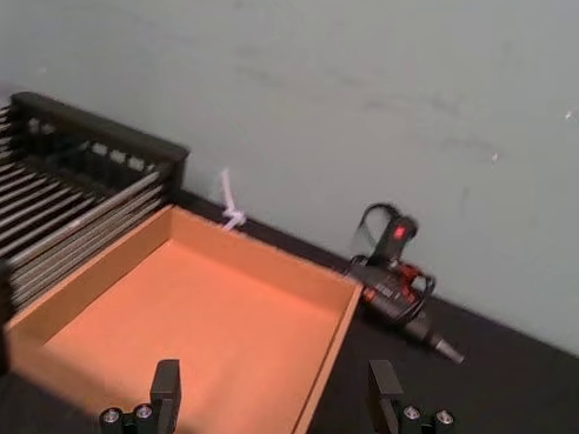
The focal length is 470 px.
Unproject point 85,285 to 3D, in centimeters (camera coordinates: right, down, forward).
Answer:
(-15.9, 5.3, 34.8)

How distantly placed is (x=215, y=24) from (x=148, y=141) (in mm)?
141

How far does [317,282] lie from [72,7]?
0.437m

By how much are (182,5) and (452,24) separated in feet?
0.881

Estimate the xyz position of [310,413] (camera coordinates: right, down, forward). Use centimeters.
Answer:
(1.3, 12.1, 28.1)

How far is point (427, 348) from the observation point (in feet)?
1.354

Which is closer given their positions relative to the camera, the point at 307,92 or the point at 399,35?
the point at 399,35

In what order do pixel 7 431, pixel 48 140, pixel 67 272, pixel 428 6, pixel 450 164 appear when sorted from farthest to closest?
1. pixel 48 140
2. pixel 450 164
3. pixel 428 6
4. pixel 67 272
5. pixel 7 431

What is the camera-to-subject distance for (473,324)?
0.461m

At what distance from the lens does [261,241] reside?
1.656 feet

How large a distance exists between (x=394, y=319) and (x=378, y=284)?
34mm

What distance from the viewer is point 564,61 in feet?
1.245

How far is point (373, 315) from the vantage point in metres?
0.418

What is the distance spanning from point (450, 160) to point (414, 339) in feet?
0.548

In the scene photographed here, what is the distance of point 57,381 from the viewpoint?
0.285 m

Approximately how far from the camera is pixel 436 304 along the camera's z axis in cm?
47.6

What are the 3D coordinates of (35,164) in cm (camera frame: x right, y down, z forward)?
(-28.5, -6.0, 50.4)

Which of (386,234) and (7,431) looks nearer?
(7,431)

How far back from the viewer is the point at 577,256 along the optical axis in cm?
43.3

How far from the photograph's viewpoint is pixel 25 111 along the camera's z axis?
479mm

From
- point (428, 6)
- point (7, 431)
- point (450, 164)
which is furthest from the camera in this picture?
point (450, 164)

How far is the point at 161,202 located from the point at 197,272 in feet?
0.248

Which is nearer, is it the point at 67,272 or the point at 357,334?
the point at 67,272
